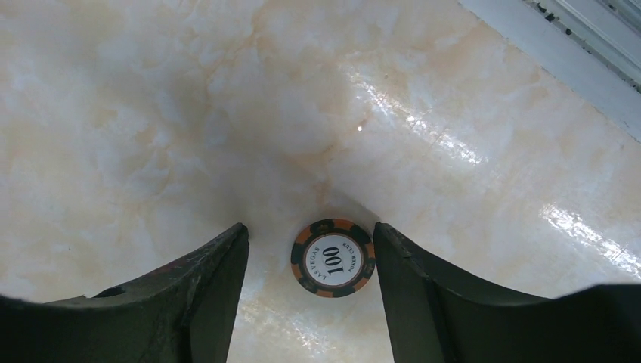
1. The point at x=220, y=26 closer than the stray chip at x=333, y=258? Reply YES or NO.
YES
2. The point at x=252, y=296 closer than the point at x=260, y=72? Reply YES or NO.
NO
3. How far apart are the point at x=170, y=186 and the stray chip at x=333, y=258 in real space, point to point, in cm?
8.1 cm
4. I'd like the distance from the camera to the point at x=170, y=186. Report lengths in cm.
14.6 cm
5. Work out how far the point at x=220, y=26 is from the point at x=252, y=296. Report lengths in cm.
12.3 cm
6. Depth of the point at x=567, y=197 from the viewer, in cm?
15.1 cm
